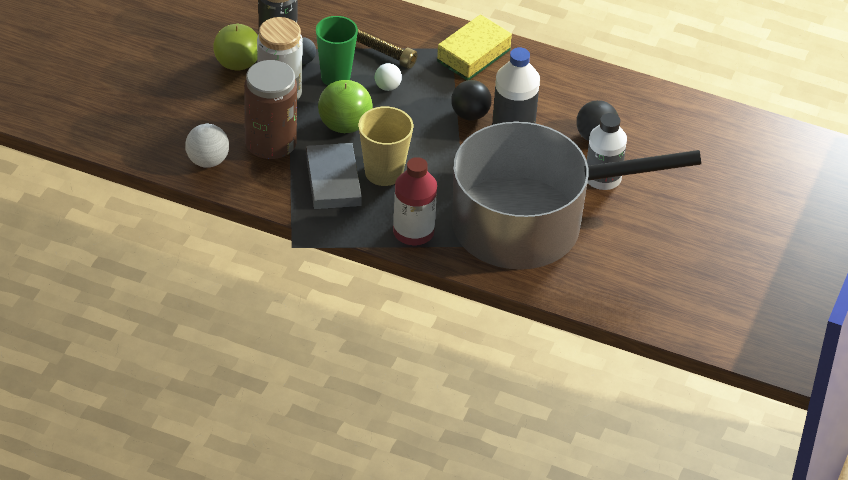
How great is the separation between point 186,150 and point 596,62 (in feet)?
2.27

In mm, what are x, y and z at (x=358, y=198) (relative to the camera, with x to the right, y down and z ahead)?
(-99, -63, 3932)

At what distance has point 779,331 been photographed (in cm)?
380.4

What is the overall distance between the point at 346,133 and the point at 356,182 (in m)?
0.13

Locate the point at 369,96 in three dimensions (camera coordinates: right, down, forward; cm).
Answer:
(-8.4, -22.2, 403.0)

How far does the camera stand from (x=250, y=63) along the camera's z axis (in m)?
4.12

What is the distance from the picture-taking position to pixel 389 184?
397.6 cm

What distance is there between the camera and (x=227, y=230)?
4891mm

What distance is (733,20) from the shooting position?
5363 mm

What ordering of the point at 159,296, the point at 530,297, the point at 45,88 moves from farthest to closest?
the point at 159,296 → the point at 45,88 → the point at 530,297

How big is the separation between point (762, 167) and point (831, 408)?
408 millimetres

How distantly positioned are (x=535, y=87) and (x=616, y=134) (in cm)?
15.0

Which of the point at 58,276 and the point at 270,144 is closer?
the point at 270,144

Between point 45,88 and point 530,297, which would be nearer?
point 530,297

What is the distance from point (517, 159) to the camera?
13.028 ft

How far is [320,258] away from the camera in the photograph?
4851 millimetres

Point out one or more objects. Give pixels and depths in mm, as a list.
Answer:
- bottle (415,204): 3830 mm
- ball (388,77): 4094 mm

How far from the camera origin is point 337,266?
4.84 metres
